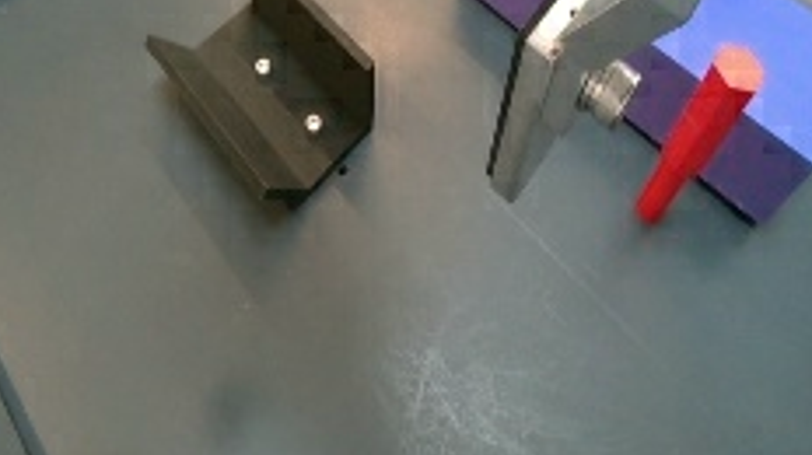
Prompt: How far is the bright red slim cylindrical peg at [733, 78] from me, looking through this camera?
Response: About 9.7 inches from the camera.

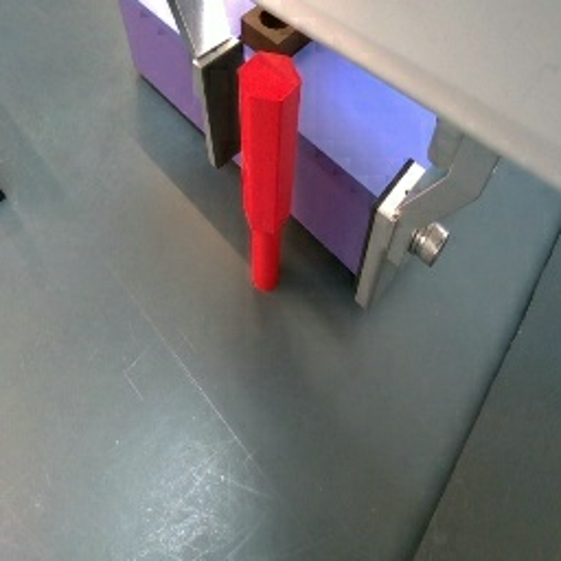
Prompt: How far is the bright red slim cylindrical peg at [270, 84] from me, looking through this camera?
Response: About 4.6 inches from the camera.

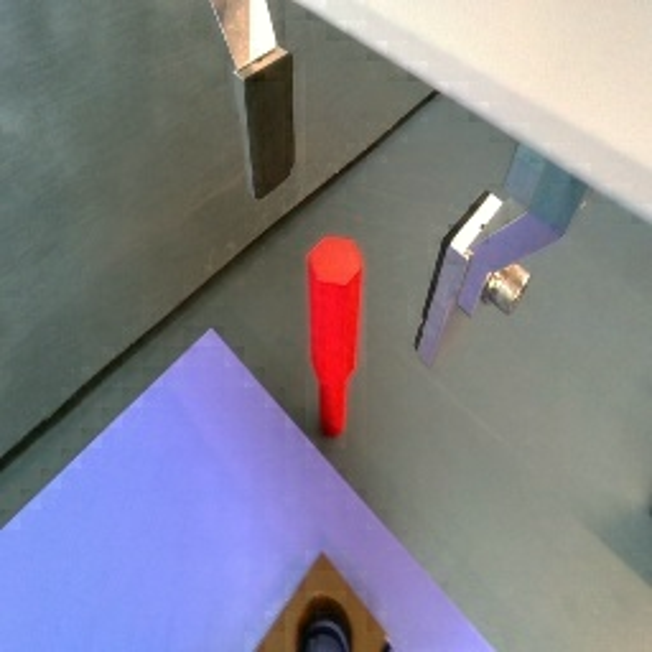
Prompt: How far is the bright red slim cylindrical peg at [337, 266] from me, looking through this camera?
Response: About 6.3 inches from the camera.

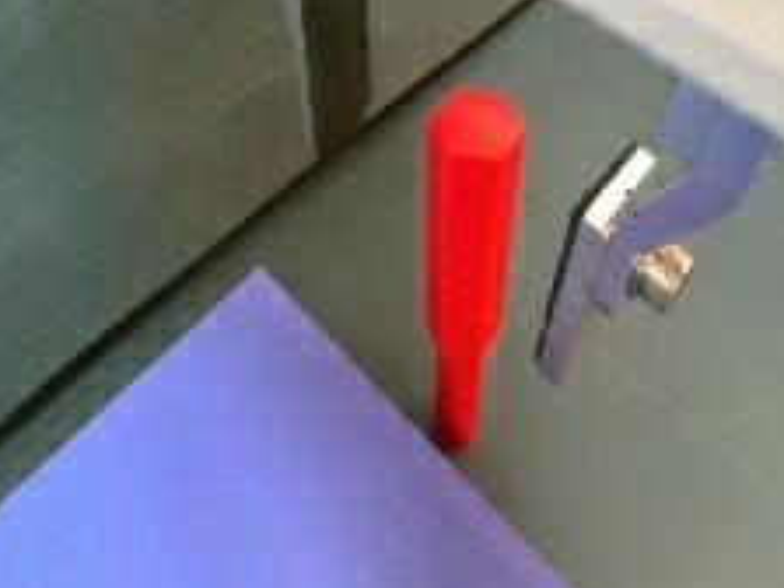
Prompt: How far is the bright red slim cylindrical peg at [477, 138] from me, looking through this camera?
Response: About 4.9 inches from the camera.

